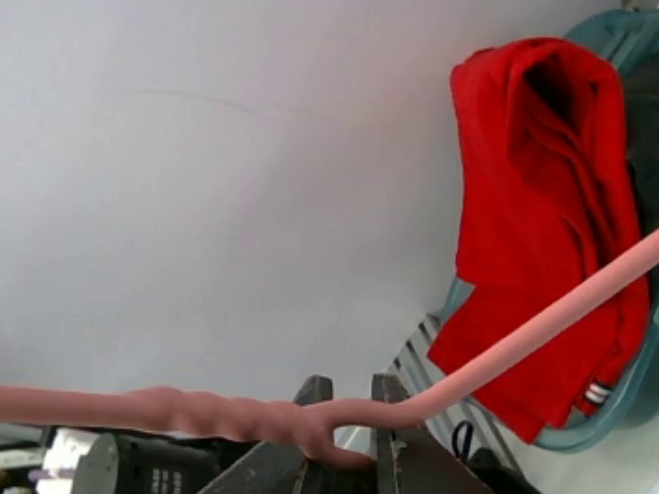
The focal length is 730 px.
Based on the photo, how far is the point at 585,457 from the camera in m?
0.608

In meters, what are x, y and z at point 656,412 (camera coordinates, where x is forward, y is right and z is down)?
(0.552, 0.256, 0.130)

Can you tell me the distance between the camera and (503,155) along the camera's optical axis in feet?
1.730

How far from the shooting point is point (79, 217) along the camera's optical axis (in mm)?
726

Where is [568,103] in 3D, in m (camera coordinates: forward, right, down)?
(0.496, 0.164, -0.098)

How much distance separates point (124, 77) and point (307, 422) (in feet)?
2.012

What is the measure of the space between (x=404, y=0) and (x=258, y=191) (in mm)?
231

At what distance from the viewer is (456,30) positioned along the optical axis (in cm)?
70.5

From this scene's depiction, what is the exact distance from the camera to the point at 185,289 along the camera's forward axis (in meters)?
0.794

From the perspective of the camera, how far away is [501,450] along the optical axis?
69.5cm

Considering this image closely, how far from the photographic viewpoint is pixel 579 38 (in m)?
0.673

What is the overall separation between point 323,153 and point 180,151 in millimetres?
140

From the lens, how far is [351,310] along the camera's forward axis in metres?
0.857

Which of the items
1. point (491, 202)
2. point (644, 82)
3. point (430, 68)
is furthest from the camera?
point (430, 68)

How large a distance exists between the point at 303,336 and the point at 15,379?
318 millimetres

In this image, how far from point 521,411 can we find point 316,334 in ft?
1.127

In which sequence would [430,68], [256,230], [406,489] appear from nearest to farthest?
[406,489] → [430,68] → [256,230]

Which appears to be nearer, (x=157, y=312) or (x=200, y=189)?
(x=200, y=189)

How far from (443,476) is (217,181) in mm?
666

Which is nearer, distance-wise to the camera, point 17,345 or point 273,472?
point 273,472

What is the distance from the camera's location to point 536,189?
1.641ft

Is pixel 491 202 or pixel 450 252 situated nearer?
pixel 491 202

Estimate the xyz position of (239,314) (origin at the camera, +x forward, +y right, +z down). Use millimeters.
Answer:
(824, -99, 76)
